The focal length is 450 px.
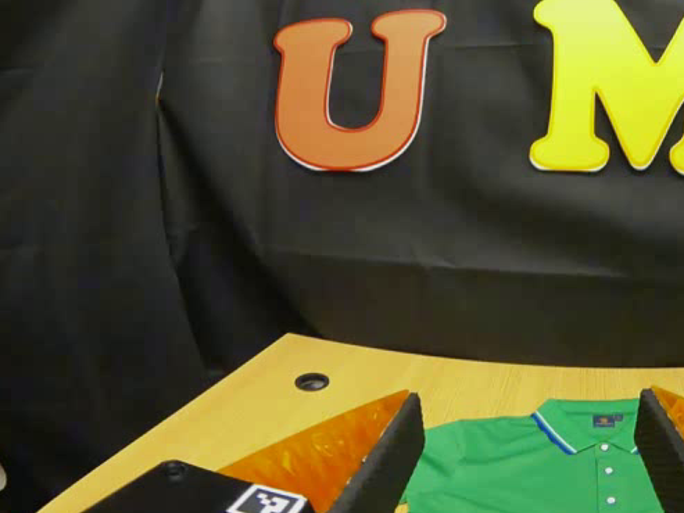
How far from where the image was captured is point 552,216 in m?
0.523

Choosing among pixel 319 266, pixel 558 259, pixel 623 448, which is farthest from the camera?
pixel 319 266

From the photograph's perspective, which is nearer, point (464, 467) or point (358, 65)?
point (464, 467)

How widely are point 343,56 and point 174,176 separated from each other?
387mm

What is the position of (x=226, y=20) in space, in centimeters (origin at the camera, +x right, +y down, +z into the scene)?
(-25.4, -44.3, 67.8)

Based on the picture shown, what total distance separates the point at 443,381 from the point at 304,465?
0.520 metres

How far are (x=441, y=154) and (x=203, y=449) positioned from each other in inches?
21.08

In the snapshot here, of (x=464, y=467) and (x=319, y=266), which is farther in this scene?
(x=319, y=266)

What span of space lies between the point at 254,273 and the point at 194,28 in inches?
20.08

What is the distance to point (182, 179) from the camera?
30.55 inches

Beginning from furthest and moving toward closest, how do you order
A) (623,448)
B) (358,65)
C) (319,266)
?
1. (319,266)
2. (358,65)
3. (623,448)

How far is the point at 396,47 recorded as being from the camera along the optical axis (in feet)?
1.891

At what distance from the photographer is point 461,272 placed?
607 mm

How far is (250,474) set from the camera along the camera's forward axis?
10.0cm

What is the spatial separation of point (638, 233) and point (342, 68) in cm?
51.2

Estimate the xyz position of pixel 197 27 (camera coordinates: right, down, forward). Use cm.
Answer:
(-31.7, -44.0, 69.5)

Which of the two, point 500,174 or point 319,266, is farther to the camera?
point 319,266

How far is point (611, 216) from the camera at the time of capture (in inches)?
19.06

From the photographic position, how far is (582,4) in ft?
1.408

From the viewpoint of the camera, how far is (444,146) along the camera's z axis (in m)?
0.574

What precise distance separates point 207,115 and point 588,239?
25.77 inches

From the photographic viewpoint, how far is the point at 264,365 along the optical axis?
678 millimetres

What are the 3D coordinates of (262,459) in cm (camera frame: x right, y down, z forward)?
(-2.7, 5.9, 10.7)
